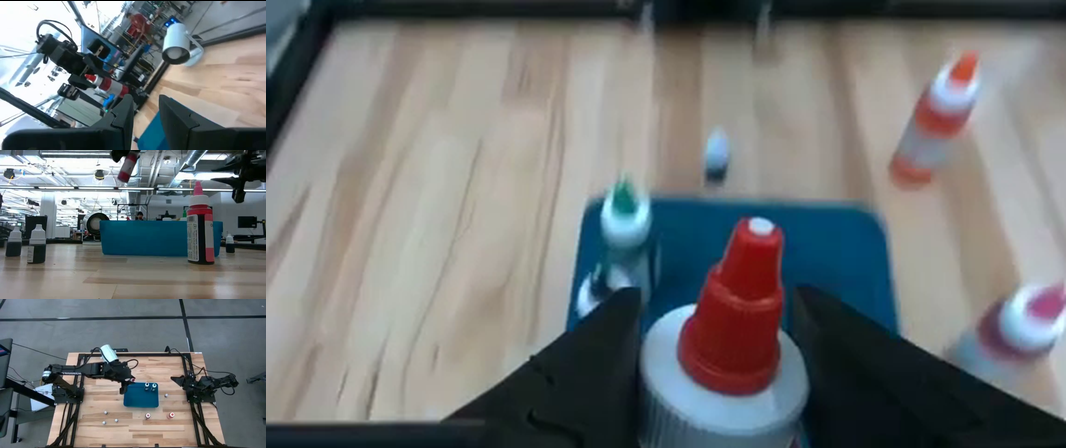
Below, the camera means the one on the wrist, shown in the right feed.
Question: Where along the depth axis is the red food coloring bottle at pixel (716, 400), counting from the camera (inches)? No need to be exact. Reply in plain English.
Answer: Estimated at 3 inches.

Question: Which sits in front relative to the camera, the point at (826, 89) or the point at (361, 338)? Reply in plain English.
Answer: The point at (361, 338) is closer to the camera.

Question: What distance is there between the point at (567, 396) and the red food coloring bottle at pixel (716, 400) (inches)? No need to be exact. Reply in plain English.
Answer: 1 inch

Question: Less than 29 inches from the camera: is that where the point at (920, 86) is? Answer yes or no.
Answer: yes

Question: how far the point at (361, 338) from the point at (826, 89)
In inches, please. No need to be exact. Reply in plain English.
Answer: I get 16 inches.

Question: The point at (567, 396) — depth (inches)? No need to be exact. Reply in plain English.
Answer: It's about 3 inches away.

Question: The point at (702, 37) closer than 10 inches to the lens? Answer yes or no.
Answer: no

